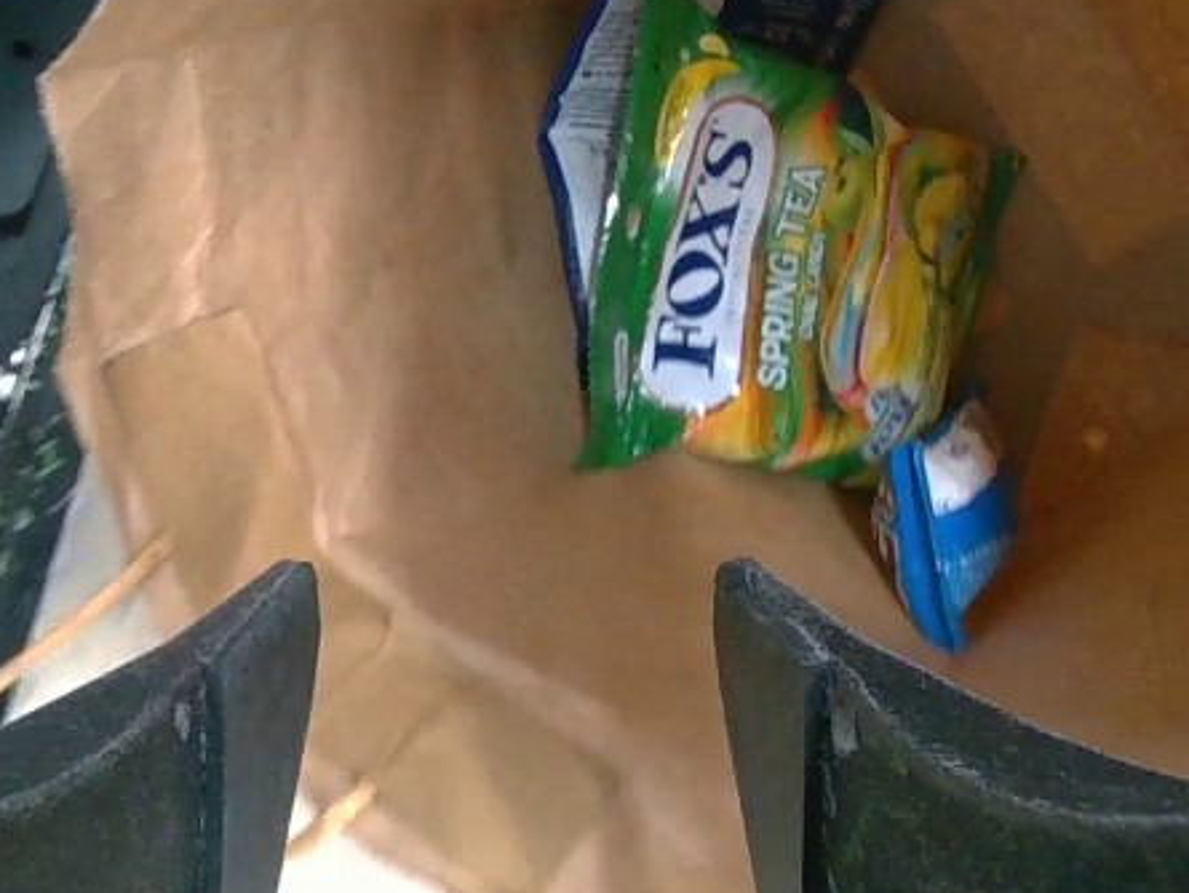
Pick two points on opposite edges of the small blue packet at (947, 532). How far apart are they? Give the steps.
True size ≈ 4.3 cm
Endpoints: (889, 558), (1013, 503)
Size in pixels = sqrt((1013 - 889)^2 + (558 - 503)^2) = 136 px
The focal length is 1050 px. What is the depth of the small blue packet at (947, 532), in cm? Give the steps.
Distance from the camera = focal length * true size / size in pixels = 1050 * 4.3 / 136 = 33.2 cm
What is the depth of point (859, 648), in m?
0.11
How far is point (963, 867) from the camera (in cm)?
6.5
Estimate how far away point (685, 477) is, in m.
0.34
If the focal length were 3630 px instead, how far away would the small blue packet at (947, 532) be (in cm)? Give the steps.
Distance from the camera = focal length * true size / size in pixels = 3630 * 4.3 / 136 = 114.8 cm
